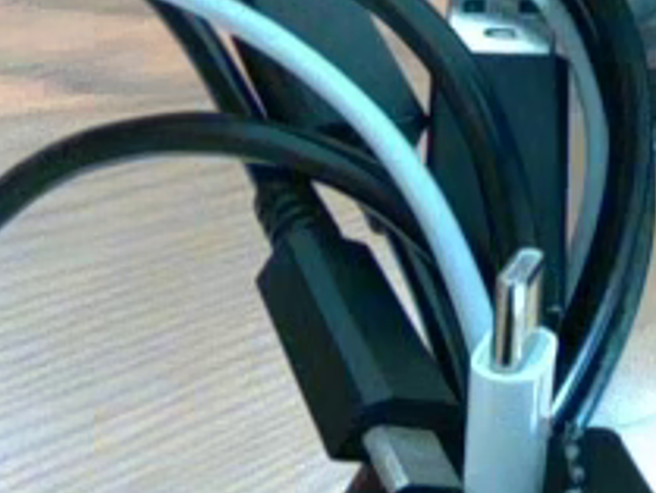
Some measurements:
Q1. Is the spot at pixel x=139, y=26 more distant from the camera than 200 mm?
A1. yep

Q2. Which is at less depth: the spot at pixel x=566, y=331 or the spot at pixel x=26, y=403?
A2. spot at pixel x=566, y=331

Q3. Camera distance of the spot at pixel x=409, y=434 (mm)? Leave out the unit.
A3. 94

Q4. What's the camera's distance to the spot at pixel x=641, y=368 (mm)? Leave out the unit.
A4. 547

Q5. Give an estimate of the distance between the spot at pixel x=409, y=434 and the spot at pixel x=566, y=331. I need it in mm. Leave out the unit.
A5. 18

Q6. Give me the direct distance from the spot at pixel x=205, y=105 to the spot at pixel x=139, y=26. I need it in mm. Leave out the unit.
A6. 31

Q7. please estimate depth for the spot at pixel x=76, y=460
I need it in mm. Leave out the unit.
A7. 301

